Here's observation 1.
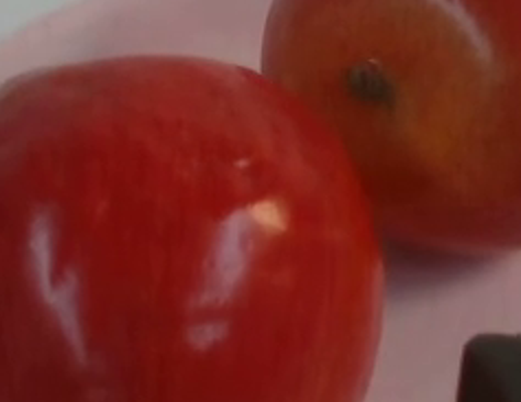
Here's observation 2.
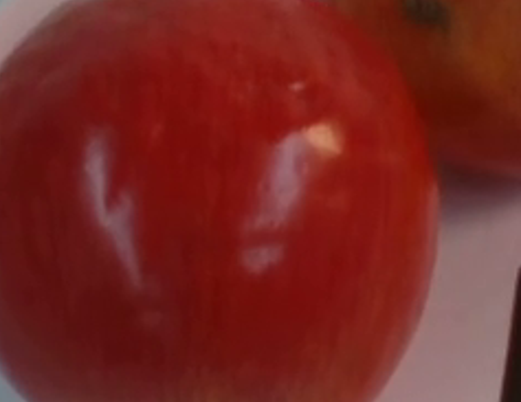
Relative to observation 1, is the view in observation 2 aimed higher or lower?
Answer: Lower.
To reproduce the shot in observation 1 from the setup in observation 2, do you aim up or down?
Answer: Up.
